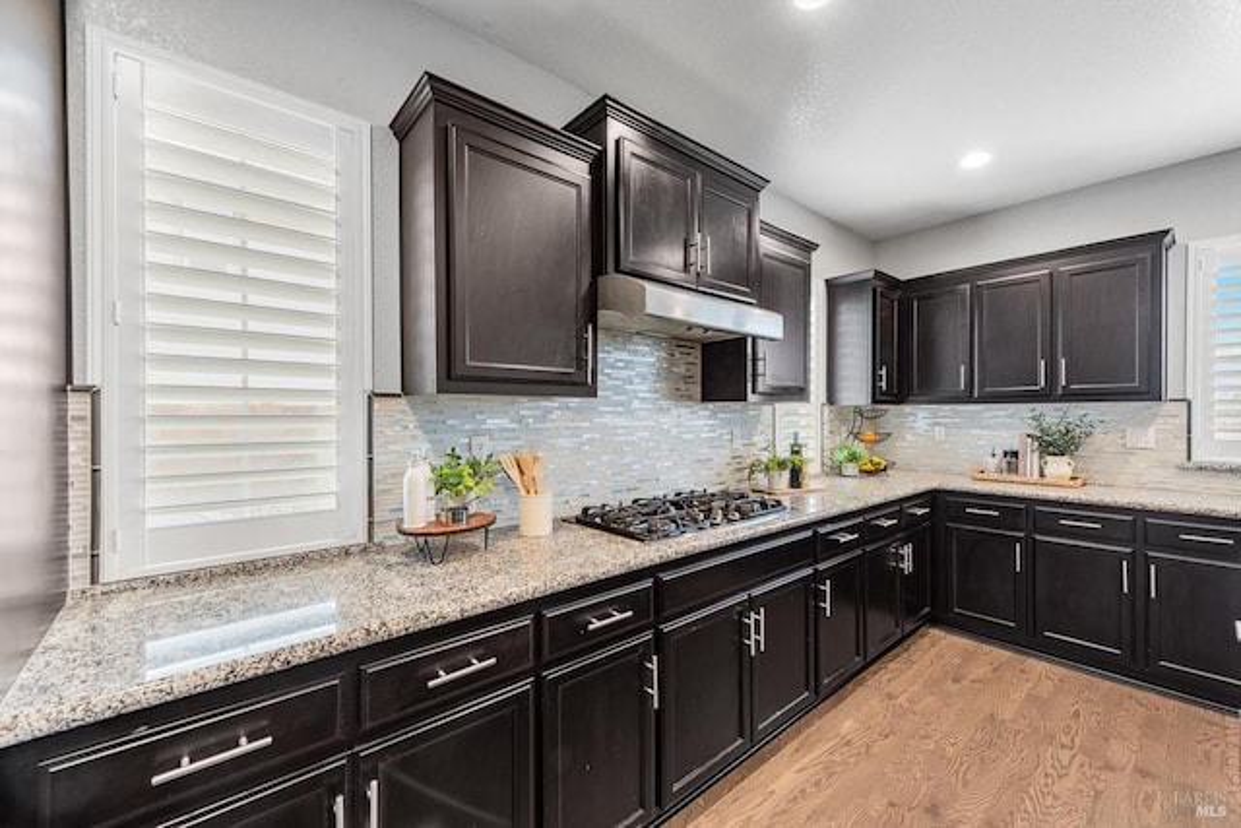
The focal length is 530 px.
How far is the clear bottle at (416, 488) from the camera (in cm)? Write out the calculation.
Edge pixels: (418, 448), (418, 528)
True size ≈ 25.9 cm
Apparent size = 528 - 448 = 80 px
Distance = focal length · true size / apparent size = 530 · 25.9 / 80 = 171.6 cm
